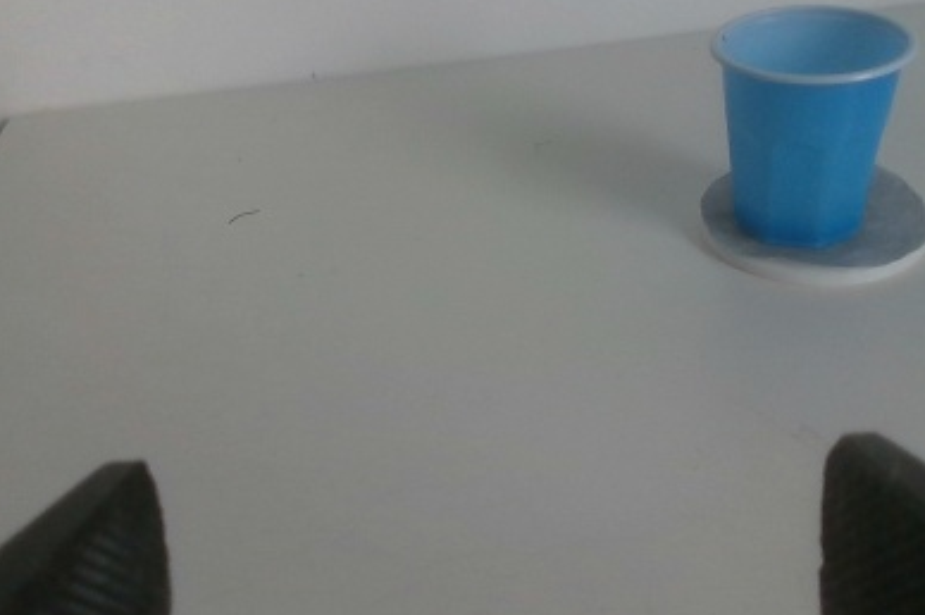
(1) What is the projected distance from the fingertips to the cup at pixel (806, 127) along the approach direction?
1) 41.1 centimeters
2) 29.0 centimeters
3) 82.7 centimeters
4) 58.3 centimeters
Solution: 2
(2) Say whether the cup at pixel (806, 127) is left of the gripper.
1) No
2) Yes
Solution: 1
